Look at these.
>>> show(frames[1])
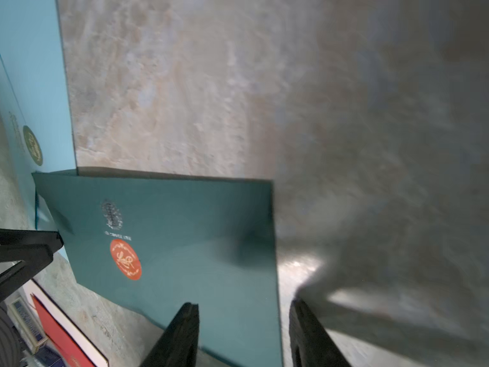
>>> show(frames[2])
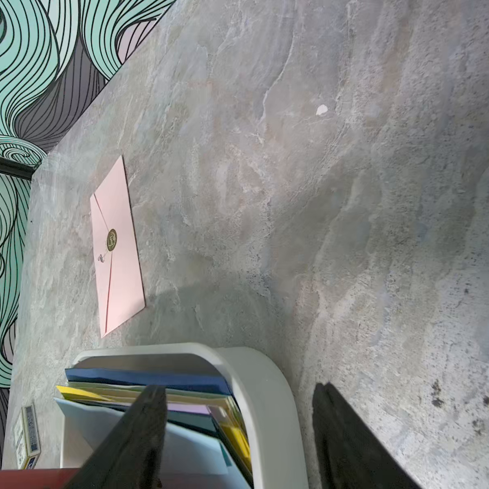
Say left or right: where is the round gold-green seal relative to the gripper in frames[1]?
left
